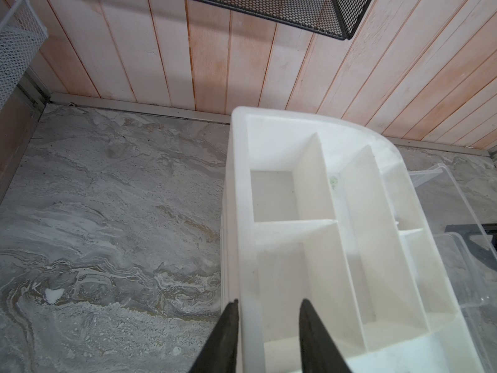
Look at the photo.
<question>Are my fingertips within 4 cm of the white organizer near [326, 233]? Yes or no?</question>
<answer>no</answer>
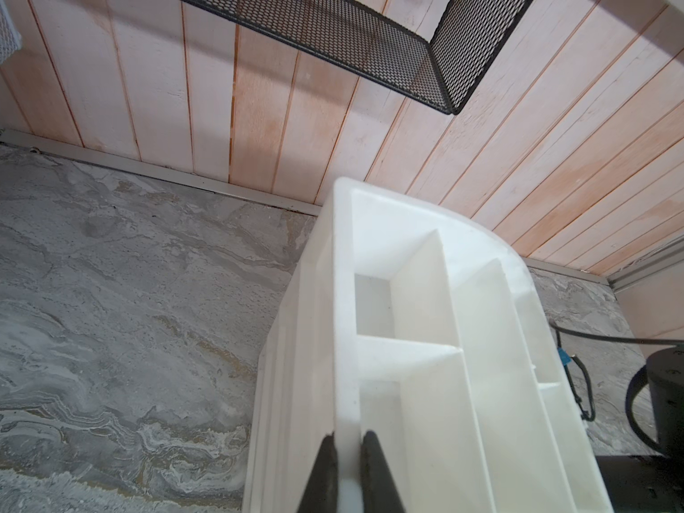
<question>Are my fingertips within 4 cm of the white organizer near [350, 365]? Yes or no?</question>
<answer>yes</answer>
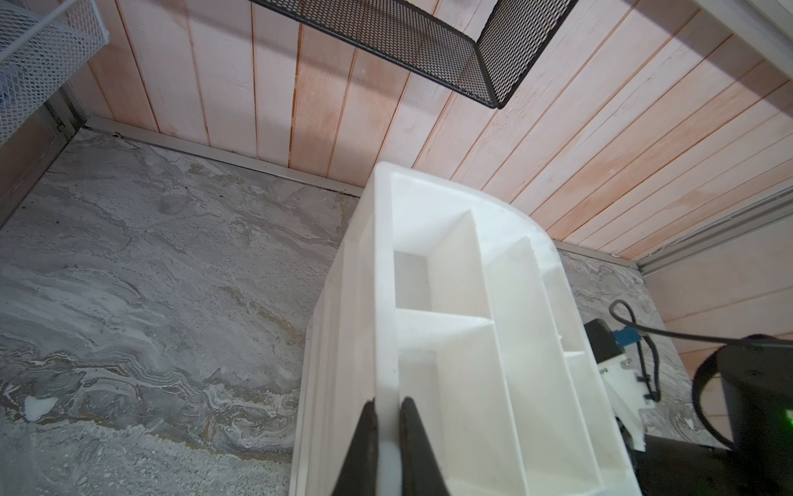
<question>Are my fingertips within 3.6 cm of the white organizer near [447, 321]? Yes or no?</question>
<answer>no</answer>
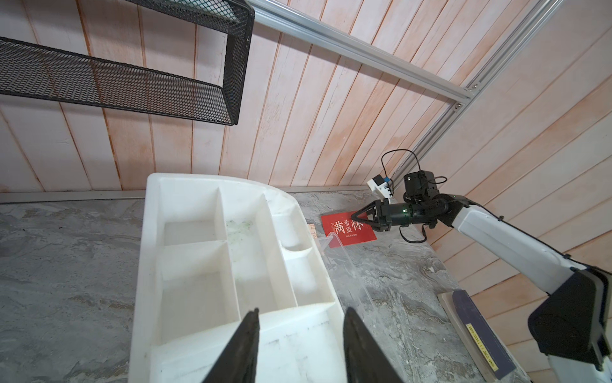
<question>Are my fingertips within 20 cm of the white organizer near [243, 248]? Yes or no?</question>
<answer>yes</answer>
